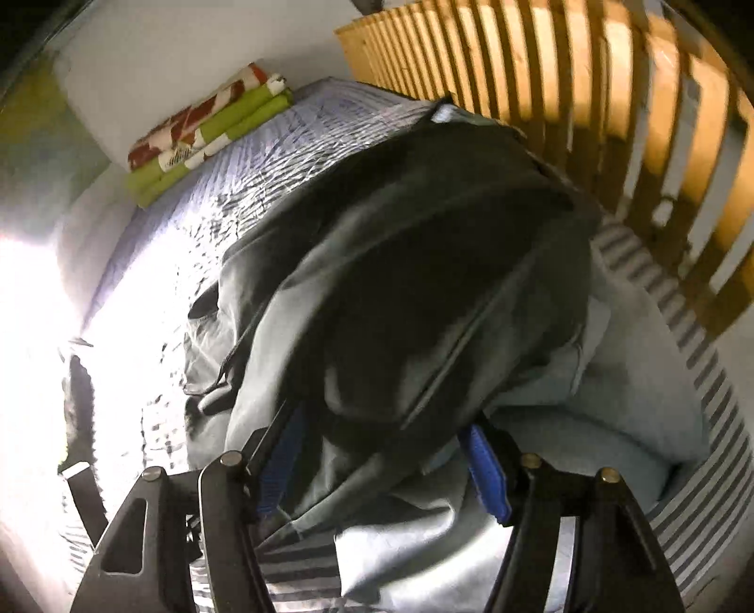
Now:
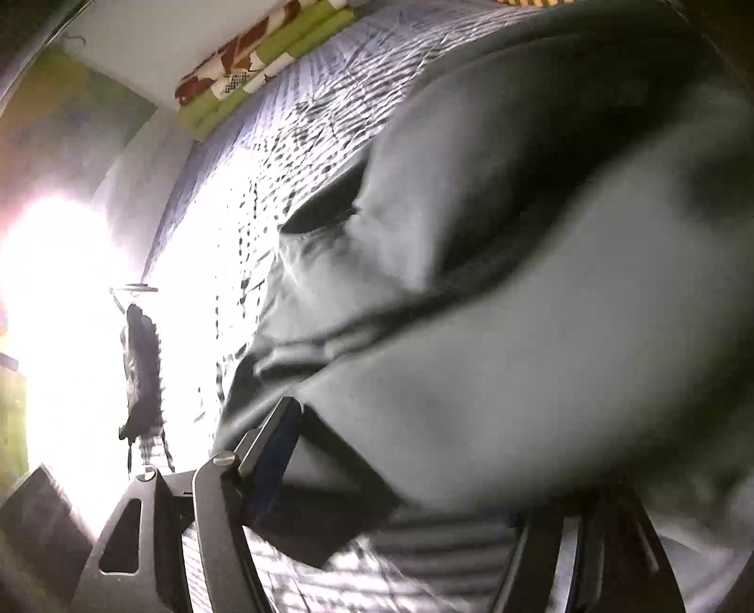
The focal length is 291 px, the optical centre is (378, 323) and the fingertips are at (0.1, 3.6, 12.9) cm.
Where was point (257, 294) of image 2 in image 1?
[172, 356]
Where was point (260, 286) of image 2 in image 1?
[174, 350]
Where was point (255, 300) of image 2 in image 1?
[171, 360]
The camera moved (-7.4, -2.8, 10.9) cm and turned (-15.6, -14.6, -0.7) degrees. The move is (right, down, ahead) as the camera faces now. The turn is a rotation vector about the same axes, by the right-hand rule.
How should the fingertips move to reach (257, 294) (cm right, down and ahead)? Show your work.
Same point in image 1: (172, 356)
Lens distortion: too large to triangulate
Depth ≈ 33.5 cm
Right of the camera ≈ -14.9 cm
Down from the camera ≈ -3.7 cm
From the fingertips = (right, down, depth) - fingertips = (-14.9, -3.7, 33.5) - (0.1, 3.6, 12.9) = (-15.0, -7.3, 20.6) cm
If I closed now, would that point be between the fingertips? no
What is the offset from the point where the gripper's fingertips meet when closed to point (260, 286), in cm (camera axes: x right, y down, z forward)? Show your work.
Same point in image 1: (174, 350)
Lens distortion: too large to triangulate
Depth ≈ 33.5 cm
Right of the camera ≈ -14.5 cm
Down from the camera ≈ -4.6 cm
From the fingertips = (right, down, depth) - fingertips = (-14.5, -4.6, 33.5) - (0.1, 3.6, 12.9) = (-14.6, -8.2, 20.6) cm
If I closed now, would that point be between the fingertips? no
